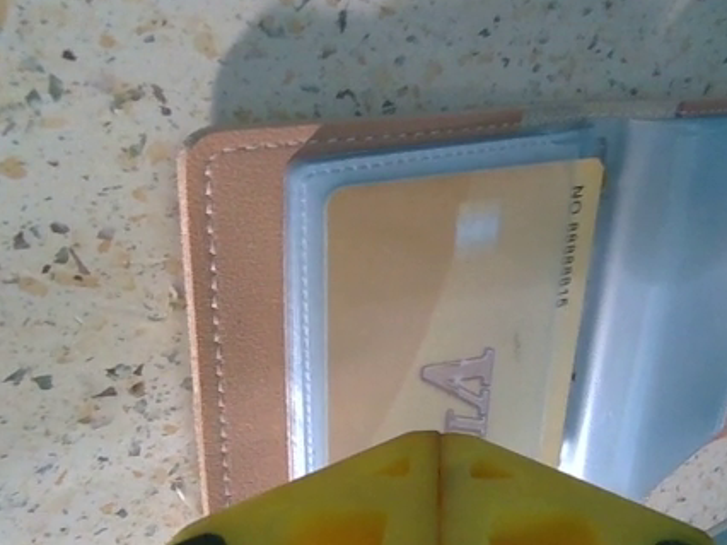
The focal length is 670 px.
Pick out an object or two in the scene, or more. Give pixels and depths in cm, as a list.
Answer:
- card holder (234, 313): 10.4 cm
- orange-yellow card (447, 313): 11.6 cm

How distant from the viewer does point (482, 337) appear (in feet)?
0.398

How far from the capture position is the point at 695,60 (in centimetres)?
13.5

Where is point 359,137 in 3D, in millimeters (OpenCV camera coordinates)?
(-1, -21, 103)

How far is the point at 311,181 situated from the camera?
0.096 meters

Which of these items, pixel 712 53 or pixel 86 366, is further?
pixel 712 53

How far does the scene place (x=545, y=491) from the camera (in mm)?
73

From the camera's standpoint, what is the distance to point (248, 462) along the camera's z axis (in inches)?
4.55

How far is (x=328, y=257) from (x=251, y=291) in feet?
0.042

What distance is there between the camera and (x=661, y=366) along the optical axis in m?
0.153

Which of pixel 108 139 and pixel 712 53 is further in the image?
pixel 712 53

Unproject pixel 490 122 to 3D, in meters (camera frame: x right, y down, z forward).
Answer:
(0.022, -0.026, 0.114)

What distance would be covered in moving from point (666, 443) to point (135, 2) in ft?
0.515

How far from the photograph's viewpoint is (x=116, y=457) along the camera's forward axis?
0.110 meters

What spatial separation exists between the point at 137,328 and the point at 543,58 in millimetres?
82

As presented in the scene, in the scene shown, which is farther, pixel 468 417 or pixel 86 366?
pixel 468 417

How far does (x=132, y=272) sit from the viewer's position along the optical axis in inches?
3.89

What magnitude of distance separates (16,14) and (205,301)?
44 mm
